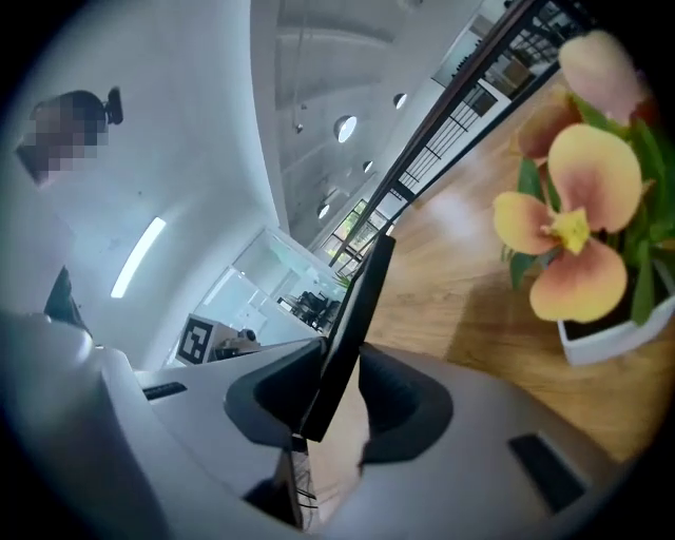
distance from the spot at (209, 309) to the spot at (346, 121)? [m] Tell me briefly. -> roughly 3.75 metres
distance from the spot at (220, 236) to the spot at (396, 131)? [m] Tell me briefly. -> roughly 6.04 metres
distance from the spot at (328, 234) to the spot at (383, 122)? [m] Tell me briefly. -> roughly 4.26 metres
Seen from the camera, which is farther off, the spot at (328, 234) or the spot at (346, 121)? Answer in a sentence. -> The spot at (328, 234) is more distant.
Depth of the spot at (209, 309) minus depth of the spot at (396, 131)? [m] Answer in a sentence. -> Depth difference is -2.22 metres.
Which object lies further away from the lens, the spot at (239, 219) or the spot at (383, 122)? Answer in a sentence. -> The spot at (383, 122) is the more distant one.
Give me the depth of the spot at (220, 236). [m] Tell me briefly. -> Maybe 2.41 metres.
